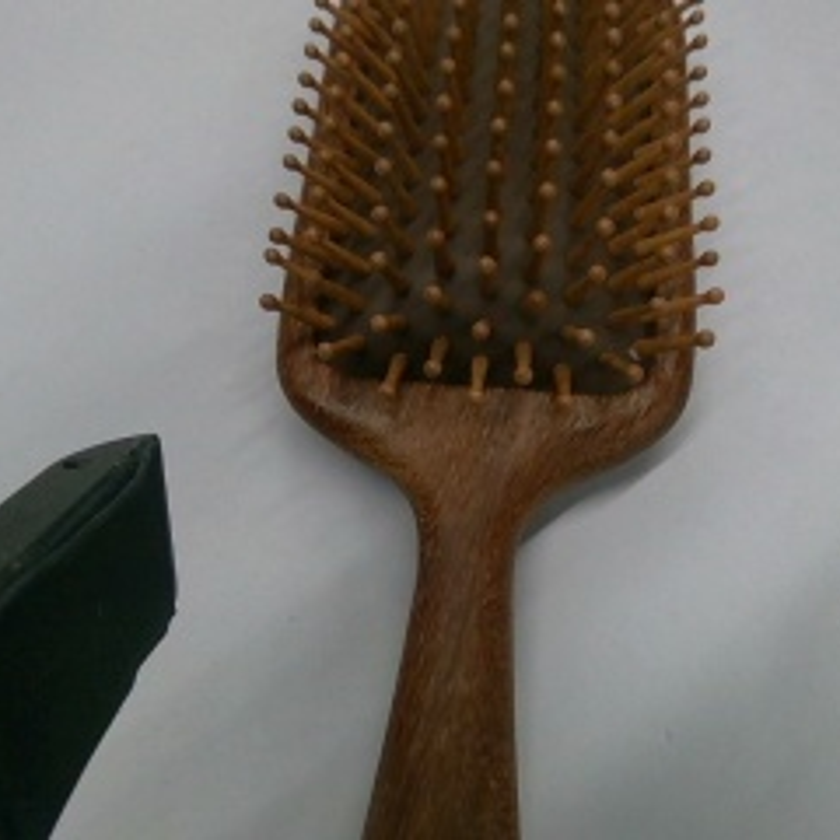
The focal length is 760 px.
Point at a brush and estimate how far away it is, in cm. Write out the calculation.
Location: (488, 302)
Opposite edges: (309, 420), (673, 420)
Size in pixels = 673 - 309 = 364 px
True size: about 6.8 cm
Distance from the camera = focal length * true size / size in pixels = 760 * 6.8 / 364 = 14.2 cm
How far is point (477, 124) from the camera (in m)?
0.148
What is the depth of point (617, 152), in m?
0.139
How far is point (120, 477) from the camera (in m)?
0.082
